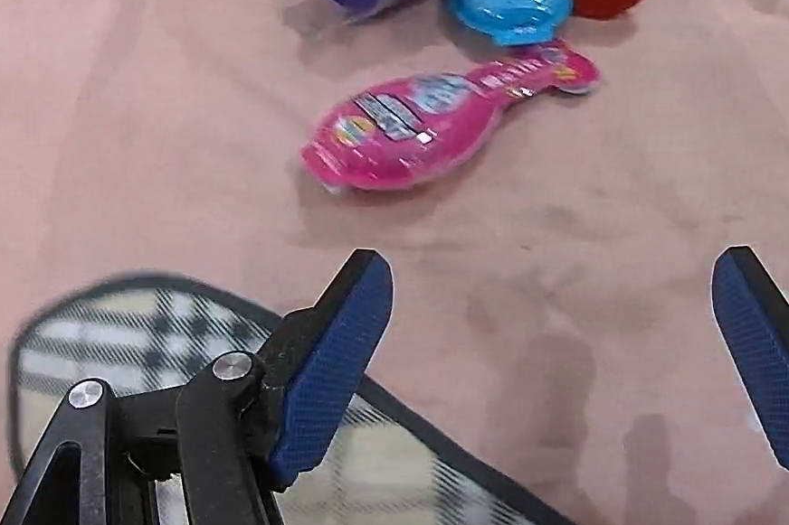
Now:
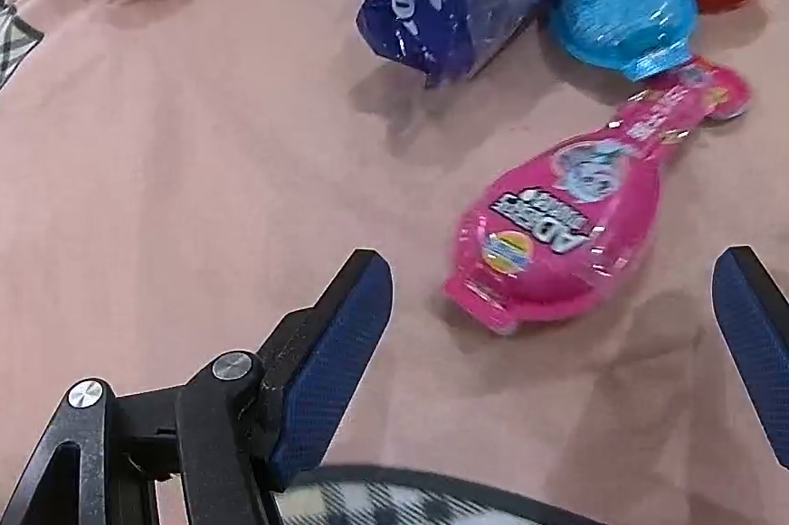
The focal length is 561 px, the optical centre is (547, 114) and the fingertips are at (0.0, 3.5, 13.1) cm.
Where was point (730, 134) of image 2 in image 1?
[571, 106]
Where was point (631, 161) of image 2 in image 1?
[471, 95]
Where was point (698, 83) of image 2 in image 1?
[554, 61]
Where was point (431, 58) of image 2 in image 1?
out of view
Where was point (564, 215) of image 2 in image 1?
[404, 115]
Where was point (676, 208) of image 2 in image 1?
[505, 145]
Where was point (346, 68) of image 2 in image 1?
out of view
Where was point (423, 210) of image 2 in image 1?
[307, 104]
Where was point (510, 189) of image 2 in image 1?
[372, 92]
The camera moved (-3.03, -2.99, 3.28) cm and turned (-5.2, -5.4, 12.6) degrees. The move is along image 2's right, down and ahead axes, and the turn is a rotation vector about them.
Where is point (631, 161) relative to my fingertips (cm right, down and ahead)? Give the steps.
Same point in image 1: (471, 95)
Lens distortion: small
Corrected for the turn = (471, 95) rotated by (5.2, 5.4, -12.6) degrees = (516, 56)
Disparity in x = 516 - 631 = -115 px
Pixels from centre = 516 - 547 = -31 px
Depth = (focal length * move right - pixels from centre * move ahead) / disparity = (561 * (-3.03) - (-31) * 3.28) / (-115) = (-1699.83 - (-101.68)) / (-115) = -1598.15 / (-115) = 13.9 cm
Right of the camera = (x - centre x) * depth / focal length = (631 - 547) * 13.9 / 561 = 2.1 cm
Down from the camera = (y - centre y) * depth / focal length = (161 - 114) * 13.9 / 561 = 1.2 cm
Offset = (right, down, depth) - fingertips = (2.1, 1.2, 13.9) - (0.0, 3.5, 13.1) = (2.1, -2.3, 0.8) cm
Is that point where the fingertips would close? no
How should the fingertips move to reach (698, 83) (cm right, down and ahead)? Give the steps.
Same point in image 1: (554, 61)
Lens distortion: small
Corrected for the turn = (554, 61) rotated by (5.2, 5.4, -12.6) degrees = (590, 3)
Disparity in x = 590 - 698 = -108 px
Pixels from centre = 590 - 547 = 43 px
Depth = (focal length * move right - pixels from centre * move ahead) / disparity = (561 * (-3.03) - 43 * 3.28) / (-108) = (-1699.83 - 141.04) / (-108) = -1840.87 / (-108) = 17.0 cm
Right of the camera = (x - centre x) * depth / focal length = (698 - 547) * 17.0 / 561 = 4.6 cm
Down from the camera = (y - centre y) * depth / focal length = (83 - 114) * 17.0 / 561 = -0.9 cm
Offset = (right, down, depth) - fingertips = (4.6, -0.9, 17.0) - (0.0, 3.5, 13.1) = (4.6, -4.4, 3.9) cm
Is that point where the fingertips would close? no
